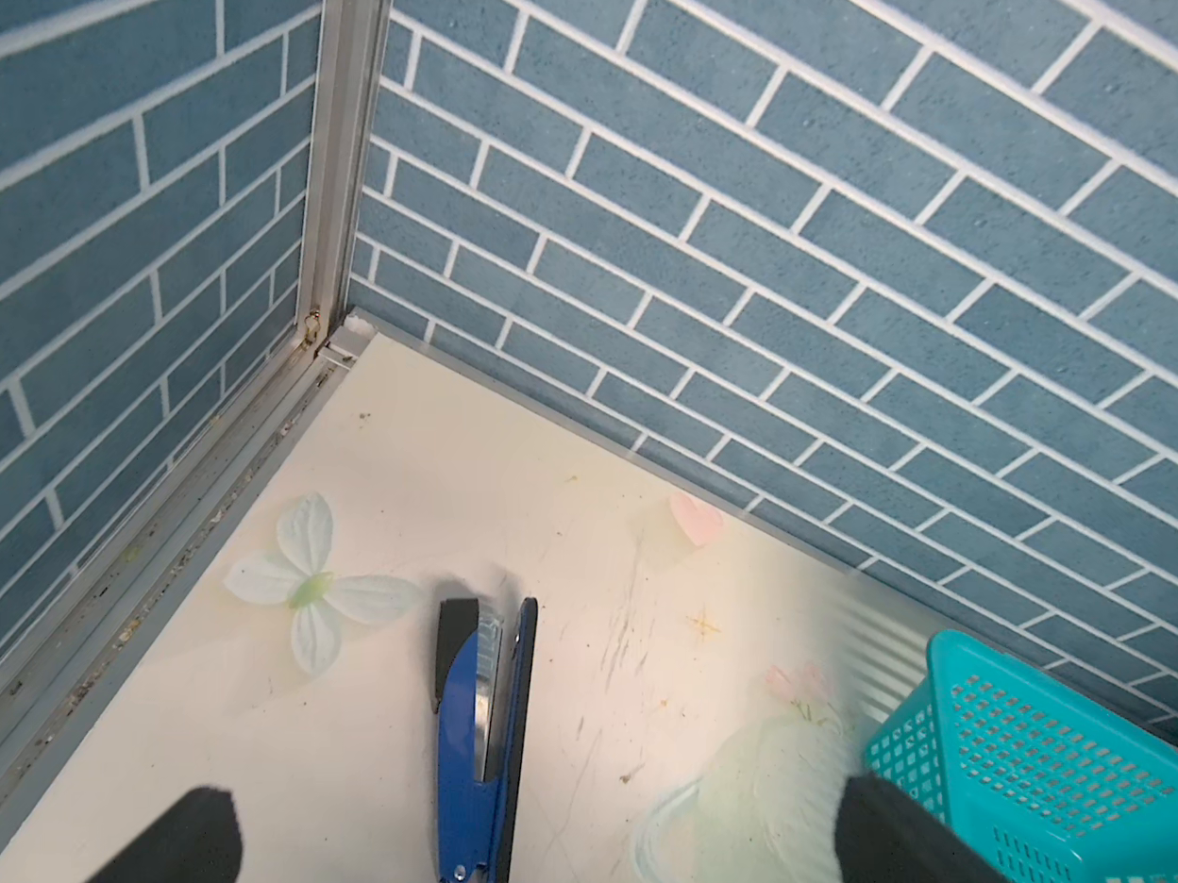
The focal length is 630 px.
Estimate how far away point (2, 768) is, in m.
0.32
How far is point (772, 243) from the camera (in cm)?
44.4
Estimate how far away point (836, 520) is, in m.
0.58
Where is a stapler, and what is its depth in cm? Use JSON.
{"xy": [484, 665], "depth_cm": 38.6}
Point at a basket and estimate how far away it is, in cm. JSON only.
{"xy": [1107, 826], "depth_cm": 45.9}
